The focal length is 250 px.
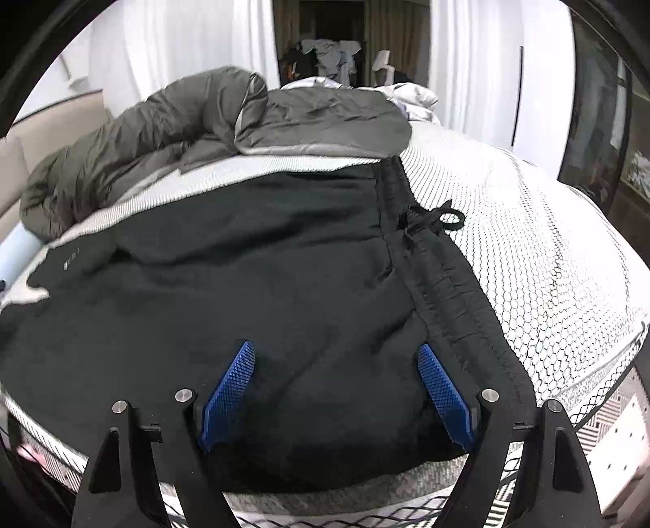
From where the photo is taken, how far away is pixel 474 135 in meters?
1.452

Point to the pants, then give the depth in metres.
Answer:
(252, 260), 0.203 metres

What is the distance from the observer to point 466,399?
6.9cm

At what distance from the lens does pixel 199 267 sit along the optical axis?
19.8cm

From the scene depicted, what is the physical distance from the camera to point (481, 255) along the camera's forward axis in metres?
0.205

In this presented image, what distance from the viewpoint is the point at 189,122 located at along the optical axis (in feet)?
1.955

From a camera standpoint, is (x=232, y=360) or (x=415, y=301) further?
(x=415, y=301)

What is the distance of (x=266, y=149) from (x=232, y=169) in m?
0.120

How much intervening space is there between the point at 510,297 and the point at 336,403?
0.159 meters

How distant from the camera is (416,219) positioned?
19.6 cm

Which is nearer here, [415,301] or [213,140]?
[415,301]

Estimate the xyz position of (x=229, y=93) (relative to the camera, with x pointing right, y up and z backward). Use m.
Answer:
(-0.324, 0.571, -0.564)

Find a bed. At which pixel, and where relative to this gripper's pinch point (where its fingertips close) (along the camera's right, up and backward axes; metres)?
(528, 252), offset (0.210, 0.063, -0.079)

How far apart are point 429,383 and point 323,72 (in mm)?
3772

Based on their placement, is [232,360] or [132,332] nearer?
[232,360]

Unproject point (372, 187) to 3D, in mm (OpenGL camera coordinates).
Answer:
(46, 104, -276)

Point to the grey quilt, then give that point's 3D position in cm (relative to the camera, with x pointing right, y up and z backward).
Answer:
(195, 121), at (-45.2, 50.7, -59.9)

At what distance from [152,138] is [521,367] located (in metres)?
1.006

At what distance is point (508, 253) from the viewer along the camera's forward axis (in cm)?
20.7

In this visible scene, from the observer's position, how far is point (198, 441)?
2.14 inches
